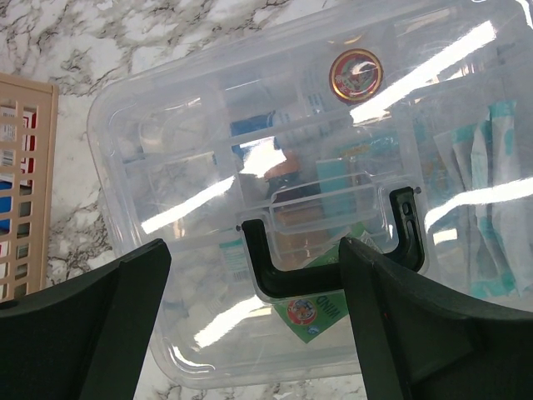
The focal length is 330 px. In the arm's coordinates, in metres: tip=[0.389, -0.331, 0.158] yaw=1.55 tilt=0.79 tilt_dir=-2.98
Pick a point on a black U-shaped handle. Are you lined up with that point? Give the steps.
Black U-shaped handle: pixel (278, 283)
Spot straight below the gripper: (256, 241)
Offset right in the picture ≈ 0.009 m
Offset up in the picture ≈ -0.021 m
Picture right, in the arm's axes = (cos(yaw), sin(yaw)) = (cos(1.55), sin(1.55)) = (0.021, 1.000)
Picture up, in the arm's axes = (-sin(yaw), cos(yaw)) = (-1.000, 0.021)
Move = offset right × picture right + offset up × picture up = 0.009 × (0.021, 1.000) + (-0.021) × (-1.000, 0.021) = (0.021, 0.009) m
Goal = tip + move = (0.389, -0.331) + (0.021, 0.009) = (0.410, -0.322) m
Distance to move = √(0.021² + 0.009²) = 0.023 m
Lined up (within 0.02 m)? 0.023 ≥ 0.02, so no
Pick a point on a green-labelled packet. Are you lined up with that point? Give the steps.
Green-labelled packet: pixel (308, 316)
Spot straight below the gripper: (256, 241)
Offset right in the picture ≈ 0.024 m
Offset up in the picture ≈ -0.039 m
Picture right, in the arm's axes = (cos(yaw), sin(yaw)) = (cos(1.55), sin(1.55)) = (0.021, 1.000)
Picture up, in the arm's axes = (-sin(yaw), cos(yaw)) = (-1.000, 0.021)
Move = offset right × picture right + offset up × picture up = 0.024 × (0.021, 1.000) + (-0.039) × (-1.000, 0.021) = (0.040, 0.023) m
Goal = tip + move = (0.389, -0.331) + (0.040, 0.023) = (0.429, -0.308) m
Distance to move = √(0.040² + 0.023²) = 0.046 m
Lined up (within 0.02 m)? 0.046 ≥ 0.02, so no
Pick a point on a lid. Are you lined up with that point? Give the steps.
Lid: pixel (191, 137)
Spot straight below the gripper: (256, 241)
Offset right in the picture ≈ -0.086 m
Offset up in the picture ≈ 0.064 m
Picture right, in the arm's axes = (cos(yaw), sin(yaw)) = (cos(1.55), sin(1.55)) = (0.021, 1.000)
Picture up, in the arm's axes = (-sin(yaw), cos(yaw)) = (-1.000, 0.021)
Move = offset right × picture right + offset up × picture up = -0.086 × (0.021, 1.000) + 0.064 × (-1.000, 0.021) = (-0.066, -0.085) m
Goal = tip + move = (0.389, -0.331) + (-0.066, -0.085) = (0.323, -0.416) m
Distance to move = √((-0.066)² + (-0.085)²) = 0.108 m
Lined up (within 0.02 m)? 0.108 ≥ 0.02, so no
